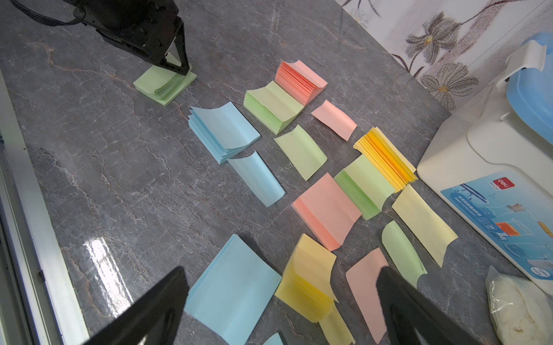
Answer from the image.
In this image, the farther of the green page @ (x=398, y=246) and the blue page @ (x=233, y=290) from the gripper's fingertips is the green page.
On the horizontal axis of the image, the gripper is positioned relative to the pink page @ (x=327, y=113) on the left.
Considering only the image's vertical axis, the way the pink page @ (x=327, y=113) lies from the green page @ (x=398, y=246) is up.
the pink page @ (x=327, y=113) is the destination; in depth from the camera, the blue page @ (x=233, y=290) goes farther
